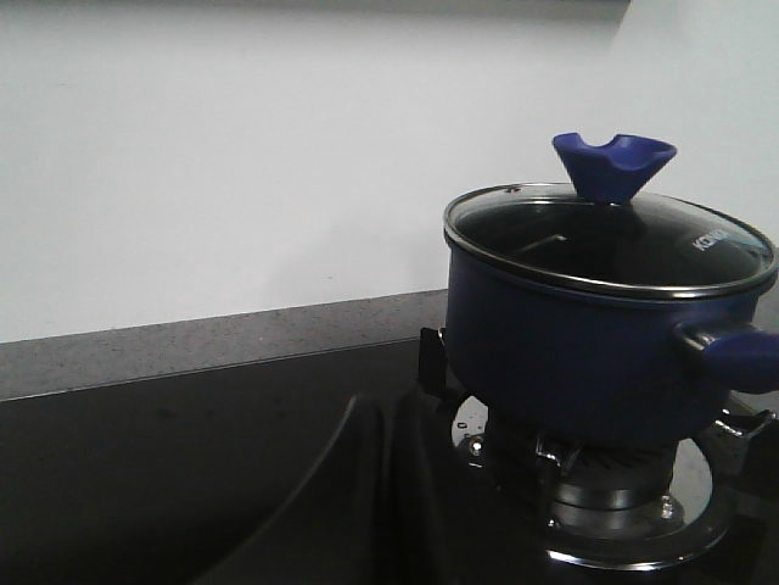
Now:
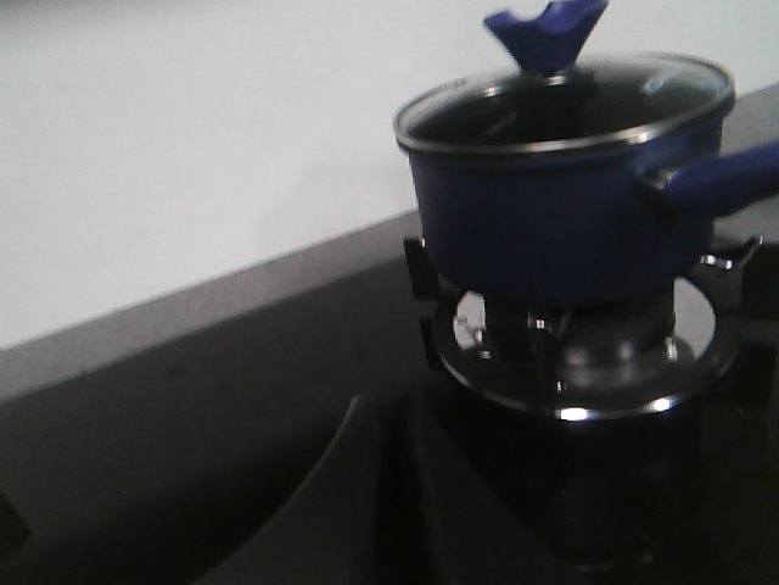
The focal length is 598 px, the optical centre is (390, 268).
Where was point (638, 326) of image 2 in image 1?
[639, 476]
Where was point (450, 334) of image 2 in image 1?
[448, 437]
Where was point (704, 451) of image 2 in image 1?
out of view
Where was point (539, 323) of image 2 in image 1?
[550, 454]
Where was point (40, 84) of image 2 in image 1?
[103, 101]
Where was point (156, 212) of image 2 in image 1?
[179, 243]
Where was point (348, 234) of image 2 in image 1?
[358, 303]
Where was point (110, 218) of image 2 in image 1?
[133, 239]
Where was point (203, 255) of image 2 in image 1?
[213, 293]
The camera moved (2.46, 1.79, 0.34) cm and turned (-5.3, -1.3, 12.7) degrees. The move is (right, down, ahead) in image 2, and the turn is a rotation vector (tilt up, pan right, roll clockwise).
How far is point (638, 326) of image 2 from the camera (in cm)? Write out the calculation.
Match in image 1: (639, 476)
Lens distortion: small
Without the rotation = (639, 476) rotated by (5.3, 1.3, -12.7) degrees = (682, 358)
Parallax in x = 682 - 638 = 44 px
Pixels from centre = 682 - 390 = 292 px
Depth = (focal length · move right - pixels from centre · move ahead) / parallax = (598 · 2.46 - 292 · 0.34) / 44 = (1471.08 - 99.28) / 44 = 1371.8 / 44 = 31.2 cm
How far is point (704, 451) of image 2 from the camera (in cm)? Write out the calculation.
Match in image 1: out of view, so can't triangulate
Estimated depth ≈ 28.7 cm
